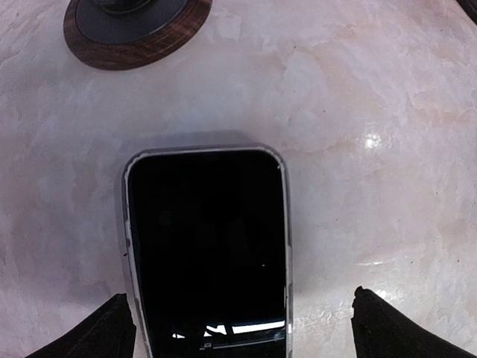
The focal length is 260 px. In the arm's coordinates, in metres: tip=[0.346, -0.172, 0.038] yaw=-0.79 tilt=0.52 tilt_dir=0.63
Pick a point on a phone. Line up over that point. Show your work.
Phone: at (206, 209)
Going straight down, the gripper lands at: (238, 290)
Error right in the image: about -0.014 m
Error up in the image: about 0.039 m
Image right, in the arm's axes = (cos(yaw), sin(yaw)) = (cos(-0.79), sin(-0.79)) = (0.704, -0.710)
Image up, in the arm's axes = (-sin(yaw), cos(yaw)) = (0.710, 0.704)
Move = error right * image right + error up * image up = -0.014 * (0.704, -0.710) + 0.039 * (0.710, 0.704) = (0.018, 0.037) m
Goal = tip + move = (0.346, -0.172) + (0.018, 0.037) = (0.364, -0.135) m
Length of the move = sqrt(0.018^2 + 0.037^2) = 0.041 m
Lined up to begin with (within 0.02 m)? 0.041 >= 0.02, so no
